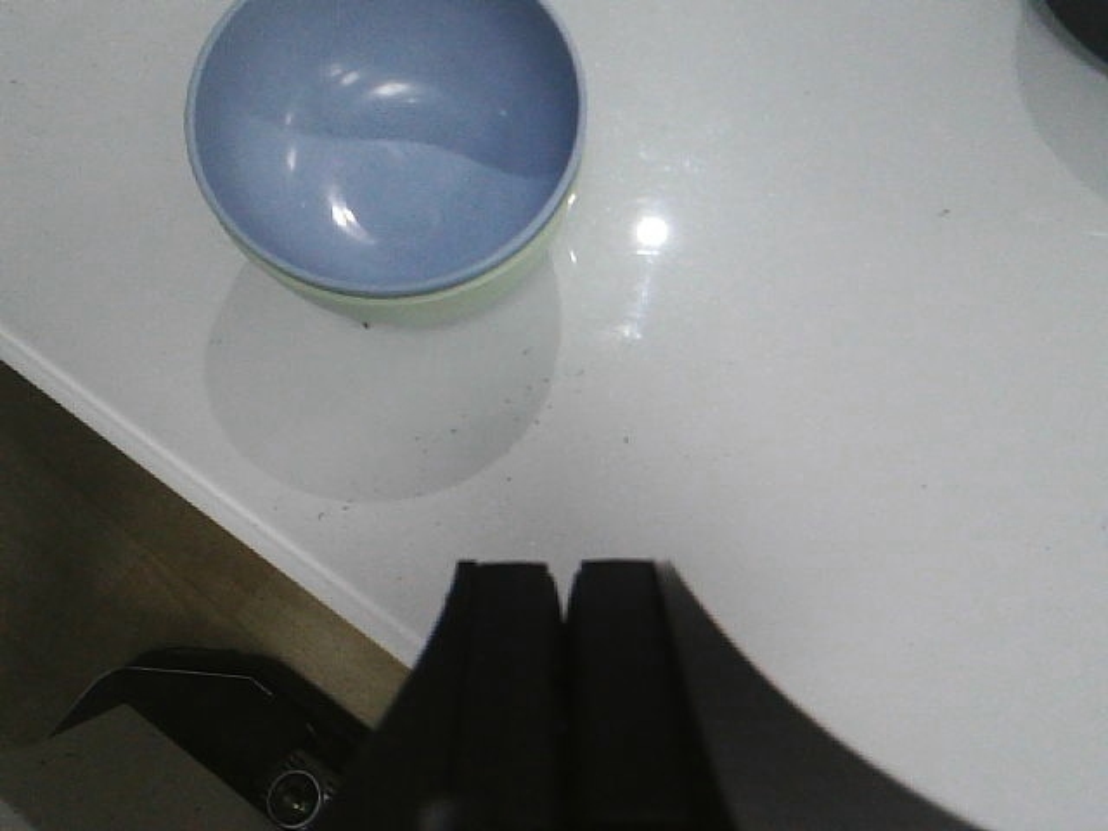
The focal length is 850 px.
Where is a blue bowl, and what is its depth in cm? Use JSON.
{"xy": [386, 146], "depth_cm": 34.5}
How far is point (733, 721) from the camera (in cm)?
7.9
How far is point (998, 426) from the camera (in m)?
0.33
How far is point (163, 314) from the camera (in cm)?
34.4
